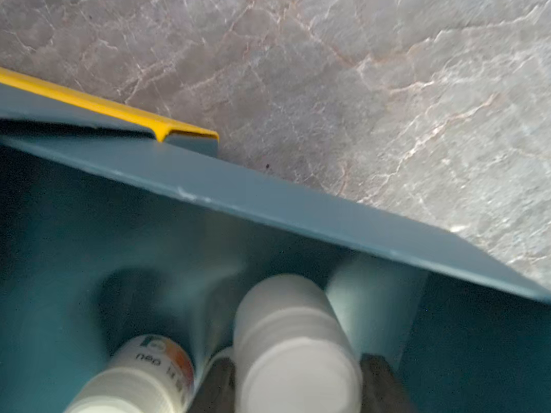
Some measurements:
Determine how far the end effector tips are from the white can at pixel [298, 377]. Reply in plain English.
From the fingertips, the distance to the white can at pixel [298, 377] comes to 1.8 cm.
